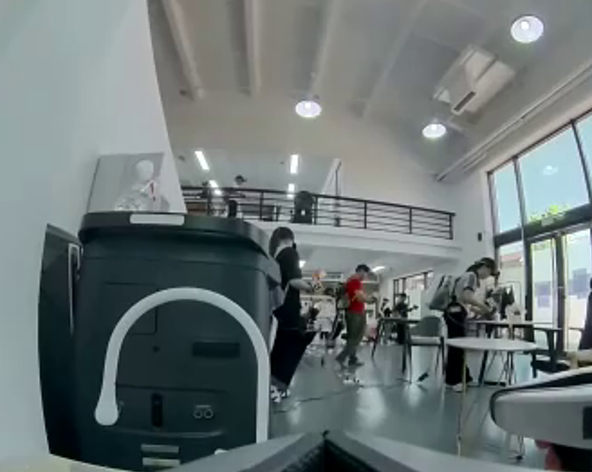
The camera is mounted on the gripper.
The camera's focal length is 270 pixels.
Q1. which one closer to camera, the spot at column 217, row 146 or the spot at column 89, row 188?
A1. spot at column 89, row 188

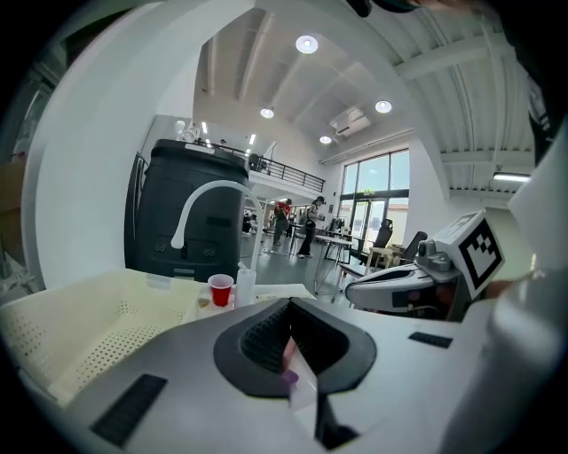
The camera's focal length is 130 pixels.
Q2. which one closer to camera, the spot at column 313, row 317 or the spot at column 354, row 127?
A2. spot at column 313, row 317

